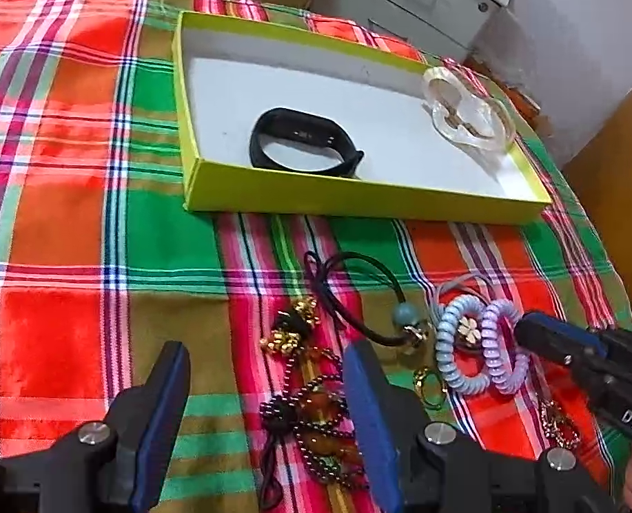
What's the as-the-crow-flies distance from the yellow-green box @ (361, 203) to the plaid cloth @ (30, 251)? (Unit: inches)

Somewhere around 6.5 inches.

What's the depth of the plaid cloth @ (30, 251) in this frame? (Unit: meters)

0.146 meters, roughly.

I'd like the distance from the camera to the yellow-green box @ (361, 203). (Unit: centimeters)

22.6 centimeters.

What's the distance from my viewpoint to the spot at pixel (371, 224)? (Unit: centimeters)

Looks like 24.3 centimeters.

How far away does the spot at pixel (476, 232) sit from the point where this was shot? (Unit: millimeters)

Its depth is about 288 millimeters.

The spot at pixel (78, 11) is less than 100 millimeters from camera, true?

No

